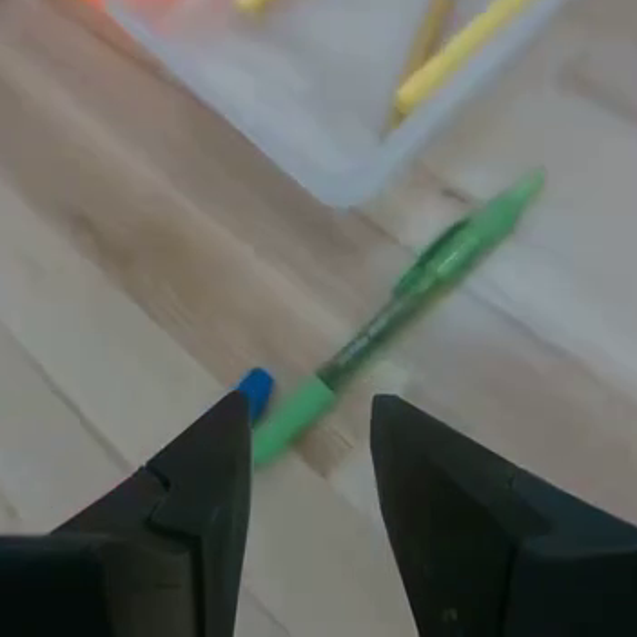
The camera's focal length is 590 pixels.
1. One statement says the green pen at pixel (449, 258) is right of the image centre; another says it is left. Which should be rejected, the second or the first?
the second
2. Scrolling through this picture from its lower end, which of the yellow pencil at pixel (421, 80) or the green pen at pixel (449, 258) do you come across first?
the green pen
3. If a hook dragged the yellow pencil at pixel (421, 80) horizontally until it lined up with the picture's centre, would it move left or right?
left
4. If this photo were rotated 180 degrees, which would then sit nearer the bottom edge, the green pen at pixel (449, 258) or the yellow pencil at pixel (421, 80)?
the yellow pencil
